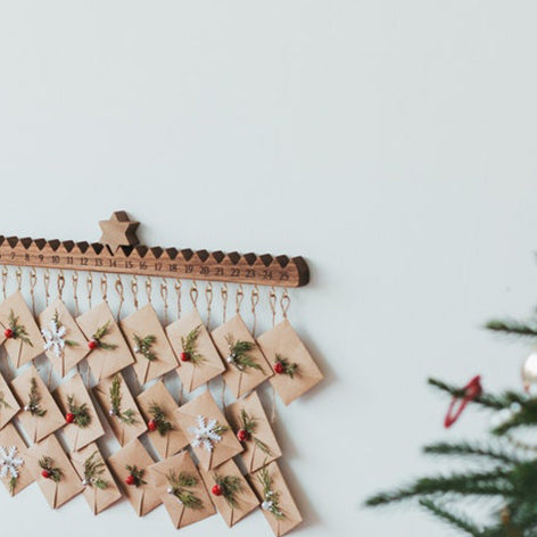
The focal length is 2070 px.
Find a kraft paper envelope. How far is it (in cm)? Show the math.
Pixel: (290, 362)
Edges: (275, 324), (302, 393)
Span in the image = √((302 − 275)² + (393 − 324)²) = 74 px
Physical span ≈ 7.4 cm
Depth = focal length × physical span ÷ span in the image = 2070 × 7.4 ÷ 74 = 207.0 cm
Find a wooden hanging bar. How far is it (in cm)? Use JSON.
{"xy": [118, 255], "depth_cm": 218.1}
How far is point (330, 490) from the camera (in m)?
2.111
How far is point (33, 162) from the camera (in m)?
2.253
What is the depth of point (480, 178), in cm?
200.6
